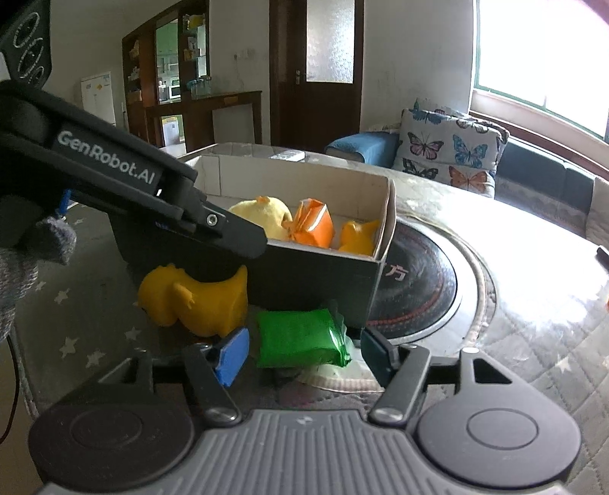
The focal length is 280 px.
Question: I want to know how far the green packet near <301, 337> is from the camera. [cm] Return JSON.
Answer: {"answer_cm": 18.7}

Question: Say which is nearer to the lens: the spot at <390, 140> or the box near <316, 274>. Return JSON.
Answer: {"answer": "box near <316, 274>"}

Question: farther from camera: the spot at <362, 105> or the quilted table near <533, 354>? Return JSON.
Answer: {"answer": "spot at <362, 105>"}

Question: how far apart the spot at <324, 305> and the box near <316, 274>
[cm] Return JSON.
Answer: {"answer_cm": 3.0}

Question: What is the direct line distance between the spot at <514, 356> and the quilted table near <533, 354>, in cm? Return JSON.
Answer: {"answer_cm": 2.6}

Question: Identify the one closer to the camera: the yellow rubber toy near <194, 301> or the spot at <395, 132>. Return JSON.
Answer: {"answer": "yellow rubber toy near <194, 301>"}

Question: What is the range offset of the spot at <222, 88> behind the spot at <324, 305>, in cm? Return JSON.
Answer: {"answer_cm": 217.3}

